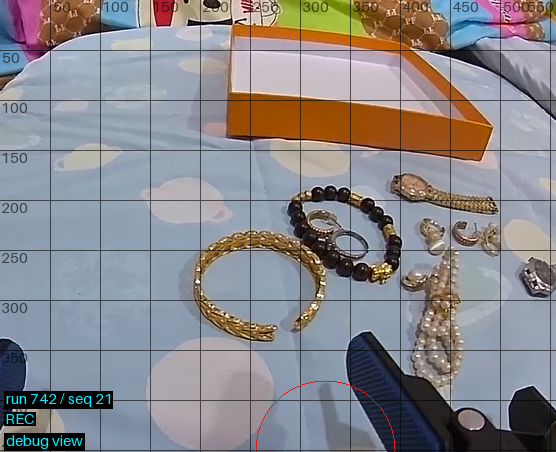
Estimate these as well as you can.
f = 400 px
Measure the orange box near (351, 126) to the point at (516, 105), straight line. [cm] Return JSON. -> {"answer_cm": 32.0}
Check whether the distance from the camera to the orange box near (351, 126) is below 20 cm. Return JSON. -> {"answer": false}
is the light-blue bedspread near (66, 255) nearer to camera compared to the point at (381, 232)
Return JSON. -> {"answer": true}
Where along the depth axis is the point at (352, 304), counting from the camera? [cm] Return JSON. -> {"answer_cm": 17.7}
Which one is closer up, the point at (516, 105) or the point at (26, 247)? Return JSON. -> {"answer": "point at (26, 247)"}
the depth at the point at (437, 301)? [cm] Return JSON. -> {"answer_cm": 17.2}
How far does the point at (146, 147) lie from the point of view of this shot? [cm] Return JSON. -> {"answer_cm": 25.1}
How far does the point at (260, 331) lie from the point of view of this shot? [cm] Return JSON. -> {"answer_cm": 15.6}
